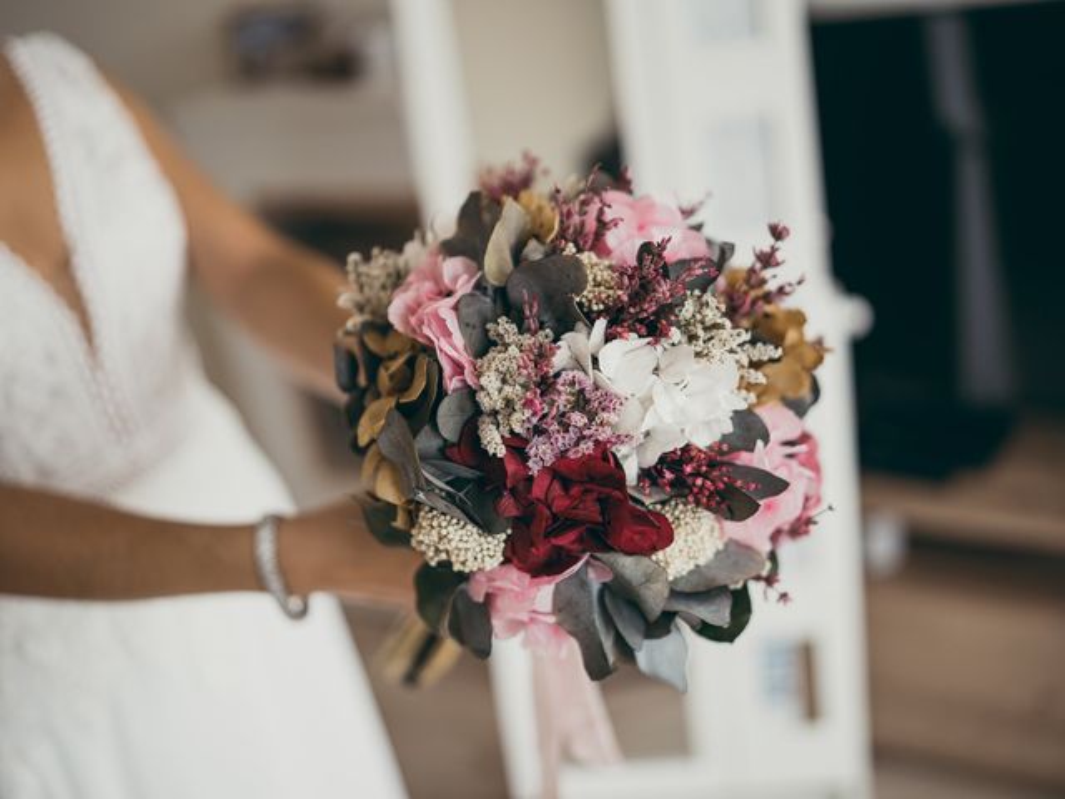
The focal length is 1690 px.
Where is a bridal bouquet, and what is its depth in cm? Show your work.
Position in the image: (581, 418)
Edge pixels: (446, 238), (736, 633)
Size in the image = sqrt((736 - 446)^2 + (633 - 238)^2) = 490 px
Physical size ≈ 24.8 cm
Depth = focal length * physical size / size in the image = 1690 * 24.8 / 490 = 85.5 cm
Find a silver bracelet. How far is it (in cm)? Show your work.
Position in the image: (275, 568)
Edge pixels: (260, 521), (292, 618)
Size in the image = sqrt((292 - 260)^2 + (618 - 521)^2) = 102 px
Physical size ≈ 5.8 cm
Depth = focal length * physical size / size in the image = 1690 * 5.8 / 102 = 96.1 cm
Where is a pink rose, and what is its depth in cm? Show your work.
Position in the image: (787, 466)
Edge pixels: (767, 551), (792, 413)
Size in the image = sqrt((792 - 767)^2 + (551 - 413)^2) = 140 px
Physical size ≈ 7.4 cm
Depth = focal length * physical size / size in the image = 1690 * 7.4 / 140 = 89.3 cm
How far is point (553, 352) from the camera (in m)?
0.829
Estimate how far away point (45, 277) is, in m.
1.082
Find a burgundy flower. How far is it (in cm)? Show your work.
Position in the image: (563, 506)
Edge pixels: (448, 455), (668, 545)
Size in the image = sqrt((668 - 448)^2 + (545 - 455)^2) = 238 px
Physical size ≈ 11.7 cm
Depth = focal length * physical size / size in the image = 1690 * 11.7 / 238 = 83.1 cm
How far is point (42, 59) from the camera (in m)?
1.119
